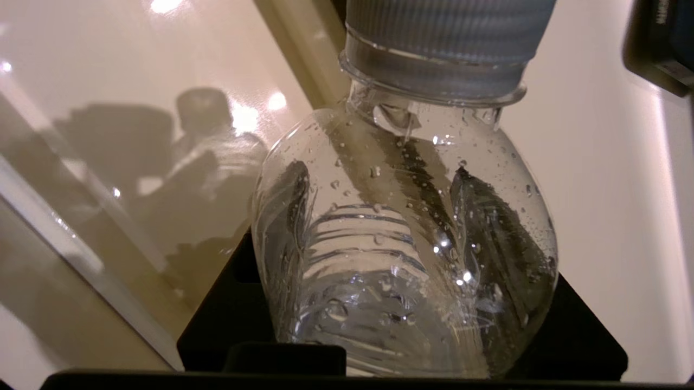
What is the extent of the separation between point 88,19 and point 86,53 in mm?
19

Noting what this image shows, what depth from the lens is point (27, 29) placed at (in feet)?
0.62

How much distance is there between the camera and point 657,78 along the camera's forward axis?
245 millimetres

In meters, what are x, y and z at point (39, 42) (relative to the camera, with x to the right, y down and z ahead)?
(-0.171, -0.087, 0.193)

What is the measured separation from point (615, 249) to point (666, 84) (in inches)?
4.96

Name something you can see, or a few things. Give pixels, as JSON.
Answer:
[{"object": "clear water bottle", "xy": [401, 227]}]

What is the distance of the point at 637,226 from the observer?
0.27 metres

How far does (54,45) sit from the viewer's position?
7.71 inches

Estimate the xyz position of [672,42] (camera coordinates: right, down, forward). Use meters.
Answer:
(0.211, -0.101, 0.223)

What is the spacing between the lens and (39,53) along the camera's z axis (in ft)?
0.64

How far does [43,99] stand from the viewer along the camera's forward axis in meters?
0.20

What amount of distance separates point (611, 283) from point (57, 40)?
0.41 m

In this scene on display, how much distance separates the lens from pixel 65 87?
20.2 centimetres

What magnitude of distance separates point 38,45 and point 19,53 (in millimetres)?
10

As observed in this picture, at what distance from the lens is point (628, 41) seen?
230mm
